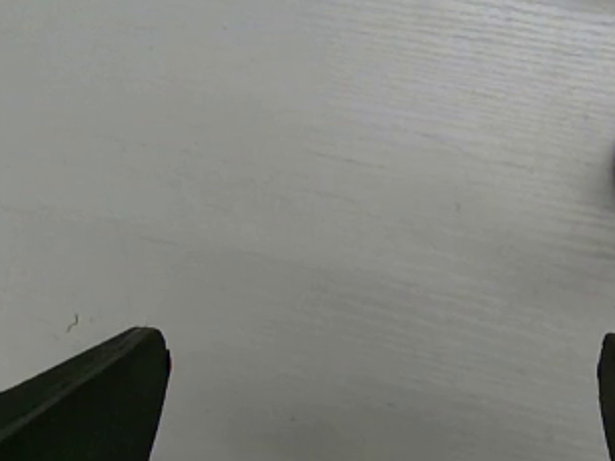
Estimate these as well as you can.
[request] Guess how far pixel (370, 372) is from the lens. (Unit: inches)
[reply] 11.7 in
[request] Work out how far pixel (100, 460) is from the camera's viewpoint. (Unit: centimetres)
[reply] 12.4 cm
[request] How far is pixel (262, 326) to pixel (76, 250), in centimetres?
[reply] 7.8 cm
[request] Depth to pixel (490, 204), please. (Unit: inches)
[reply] 11.3 in
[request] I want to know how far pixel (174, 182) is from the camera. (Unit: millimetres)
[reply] 307 mm
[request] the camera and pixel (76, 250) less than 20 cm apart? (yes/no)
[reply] No
